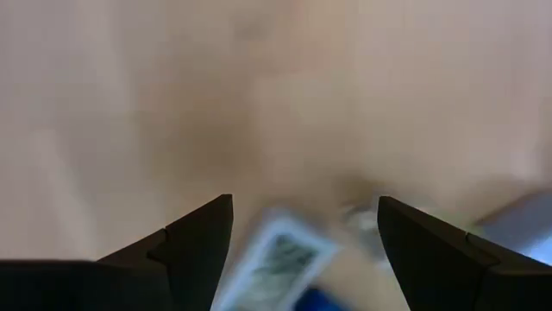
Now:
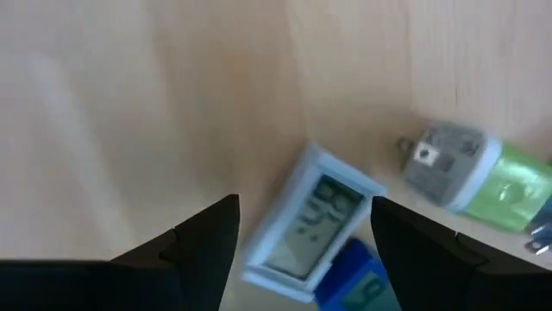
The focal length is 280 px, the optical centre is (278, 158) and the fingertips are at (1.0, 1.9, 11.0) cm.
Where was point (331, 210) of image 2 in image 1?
[289, 263]
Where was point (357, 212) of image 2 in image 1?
[312, 263]
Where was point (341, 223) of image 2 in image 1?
[297, 273]
